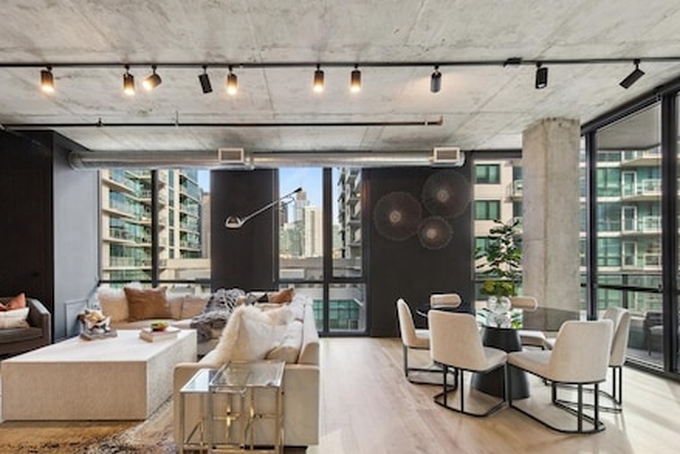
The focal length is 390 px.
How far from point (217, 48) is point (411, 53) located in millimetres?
1628

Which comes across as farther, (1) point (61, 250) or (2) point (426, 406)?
(1) point (61, 250)

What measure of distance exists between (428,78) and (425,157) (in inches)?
70.0

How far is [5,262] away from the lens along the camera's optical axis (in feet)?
15.8

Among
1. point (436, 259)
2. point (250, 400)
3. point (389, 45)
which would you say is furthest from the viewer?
point (436, 259)

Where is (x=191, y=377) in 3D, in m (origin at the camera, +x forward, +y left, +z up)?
(2.32, 0.94, -0.95)

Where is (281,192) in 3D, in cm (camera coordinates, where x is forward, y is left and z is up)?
(659, 103, 54)

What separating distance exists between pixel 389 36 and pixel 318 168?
3189mm

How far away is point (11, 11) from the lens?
8.82ft

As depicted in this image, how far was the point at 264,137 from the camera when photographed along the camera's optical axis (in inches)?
219

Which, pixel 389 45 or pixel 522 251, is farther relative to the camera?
pixel 522 251

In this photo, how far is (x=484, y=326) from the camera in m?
3.73

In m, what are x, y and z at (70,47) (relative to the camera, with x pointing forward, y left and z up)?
(3.14, 2.22, 1.46)

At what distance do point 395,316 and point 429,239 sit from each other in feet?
4.54

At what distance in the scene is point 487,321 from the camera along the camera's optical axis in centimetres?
384

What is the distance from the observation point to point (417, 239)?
6.58 m

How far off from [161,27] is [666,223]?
17.1ft

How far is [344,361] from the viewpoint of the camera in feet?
15.8

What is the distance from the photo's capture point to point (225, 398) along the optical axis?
234 centimetres

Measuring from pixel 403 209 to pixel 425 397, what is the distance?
3.48m

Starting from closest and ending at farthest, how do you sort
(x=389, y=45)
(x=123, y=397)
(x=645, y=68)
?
(x=123, y=397), (x=389, y=45), (x=645, y=68)

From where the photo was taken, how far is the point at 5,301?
4548 mm
